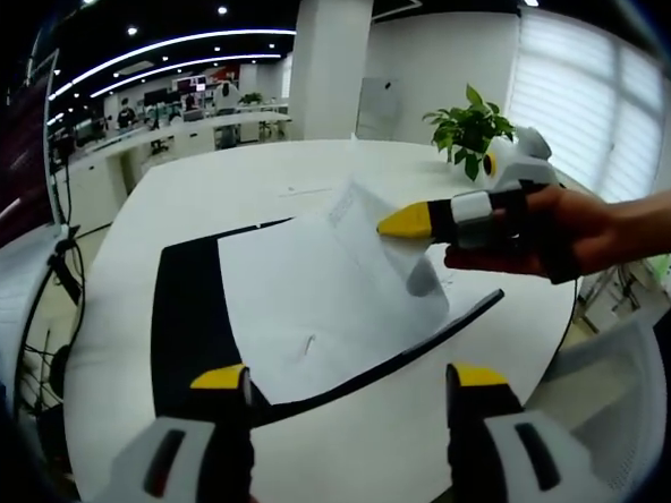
Q: distance from camera to the potted plant seen at (x=469, y=129)? Use a full sentence.
A: The range from the camera to the potted plant seen at (x=469, y=129) is 70 centimetres.
Q: Camera-to-spot at (x=238, y=167) range? Use a full sentence.
A: The scene depth at the spot at (x=238, y=167) is 70 centimetres.
Q: The spot at (x=447, y=433) is it farther from camera than the spot at (x=422, y=76)? (Y/N)
A: N
